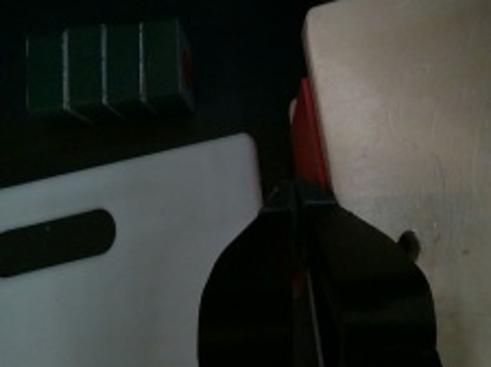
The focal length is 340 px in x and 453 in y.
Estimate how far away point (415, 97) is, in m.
0.131
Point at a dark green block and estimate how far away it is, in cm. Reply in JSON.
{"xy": [166, 46], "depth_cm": 20.4}
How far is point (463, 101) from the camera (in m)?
0.132
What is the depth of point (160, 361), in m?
0.220
